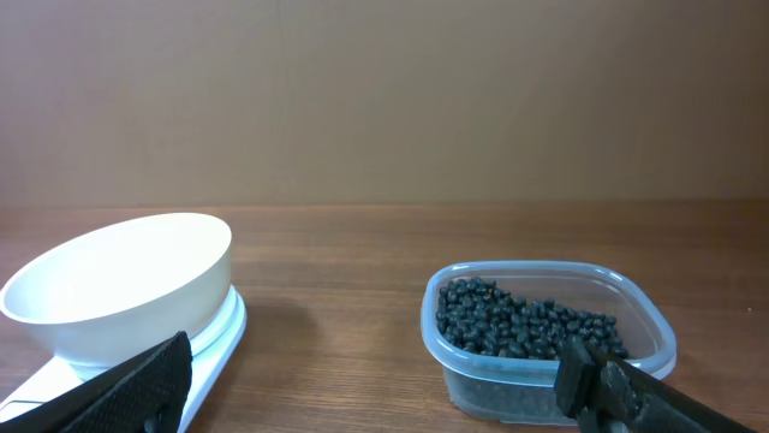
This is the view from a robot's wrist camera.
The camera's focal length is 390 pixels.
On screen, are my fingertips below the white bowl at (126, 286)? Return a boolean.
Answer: true
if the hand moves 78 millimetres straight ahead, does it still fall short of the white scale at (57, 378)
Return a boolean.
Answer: true
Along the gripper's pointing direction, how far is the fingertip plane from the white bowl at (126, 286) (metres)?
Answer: 0.245
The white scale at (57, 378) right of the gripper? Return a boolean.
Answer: false
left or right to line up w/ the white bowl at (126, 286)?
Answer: left
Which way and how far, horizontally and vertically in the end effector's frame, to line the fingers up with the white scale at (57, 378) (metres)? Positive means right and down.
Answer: (-0.265, 0.180)
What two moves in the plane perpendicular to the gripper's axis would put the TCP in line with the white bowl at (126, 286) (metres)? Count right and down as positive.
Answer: (-0.252, 0.151)
